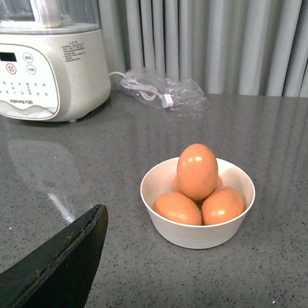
remaining TCP advance to the egg at (196,170): 13.4 cm.
